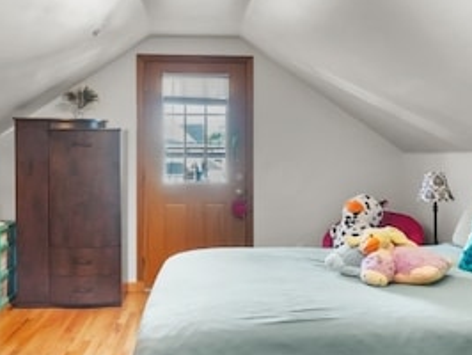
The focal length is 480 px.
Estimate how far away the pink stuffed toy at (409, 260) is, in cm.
192.2
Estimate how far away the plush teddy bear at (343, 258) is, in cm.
205.1
